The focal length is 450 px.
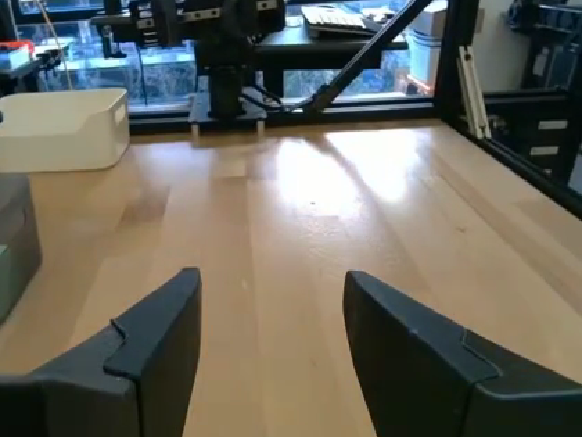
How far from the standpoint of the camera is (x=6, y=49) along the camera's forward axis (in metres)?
1.884

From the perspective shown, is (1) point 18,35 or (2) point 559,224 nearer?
(2) point 559,224

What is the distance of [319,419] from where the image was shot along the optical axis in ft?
0.890

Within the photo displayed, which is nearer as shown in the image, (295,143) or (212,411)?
(212,411)

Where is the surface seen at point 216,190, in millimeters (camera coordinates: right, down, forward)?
(-92, -34, 545)

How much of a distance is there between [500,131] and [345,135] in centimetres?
27.9

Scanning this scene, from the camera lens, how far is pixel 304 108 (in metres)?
0.747

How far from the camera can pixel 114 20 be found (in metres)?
1.111

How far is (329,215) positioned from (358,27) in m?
0.748

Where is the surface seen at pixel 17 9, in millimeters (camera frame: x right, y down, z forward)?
(-1999, -1535, 3020)

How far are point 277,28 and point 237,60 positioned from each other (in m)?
0.139

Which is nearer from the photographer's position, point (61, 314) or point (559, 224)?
point (61, 314)

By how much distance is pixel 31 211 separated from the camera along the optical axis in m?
0.382

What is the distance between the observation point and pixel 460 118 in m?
0.750

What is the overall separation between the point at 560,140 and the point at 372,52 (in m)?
0.380

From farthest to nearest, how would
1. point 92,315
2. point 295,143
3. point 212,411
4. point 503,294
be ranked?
point 295,143 → point 503,294 → point 92,315 → point 212,411

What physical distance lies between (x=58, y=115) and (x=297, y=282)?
0.548 meters

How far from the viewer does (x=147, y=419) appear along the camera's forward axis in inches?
2.41

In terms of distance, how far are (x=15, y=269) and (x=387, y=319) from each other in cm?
36.9

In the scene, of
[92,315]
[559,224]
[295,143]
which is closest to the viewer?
[92,315]

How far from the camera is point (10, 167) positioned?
0.593 meters

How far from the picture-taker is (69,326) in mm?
332

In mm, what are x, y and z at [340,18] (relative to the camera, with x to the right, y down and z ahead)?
(122, -509, 1161)
